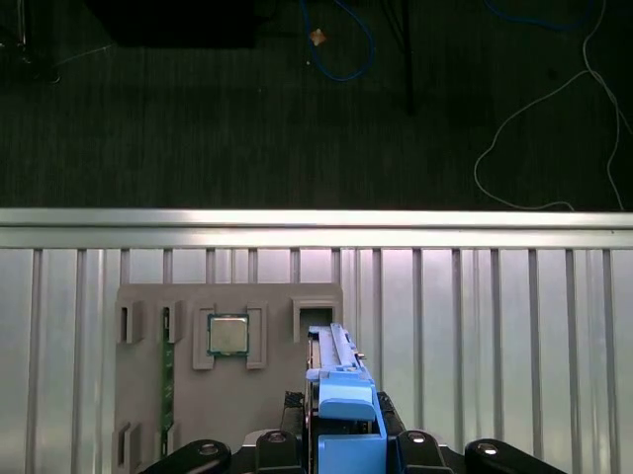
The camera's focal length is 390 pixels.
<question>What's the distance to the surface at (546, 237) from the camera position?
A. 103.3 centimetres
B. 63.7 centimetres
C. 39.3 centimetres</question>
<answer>C. 39.3 centimetres</answer>
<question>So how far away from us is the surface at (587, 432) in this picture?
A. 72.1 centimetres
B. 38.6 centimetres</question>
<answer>B. 38.6 centimetres</answer>
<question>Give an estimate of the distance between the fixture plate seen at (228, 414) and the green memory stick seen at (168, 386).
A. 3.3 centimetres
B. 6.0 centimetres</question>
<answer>B. 6.0 centimetres</answer>
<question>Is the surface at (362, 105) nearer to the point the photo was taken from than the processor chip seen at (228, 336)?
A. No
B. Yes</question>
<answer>A. No</answer>
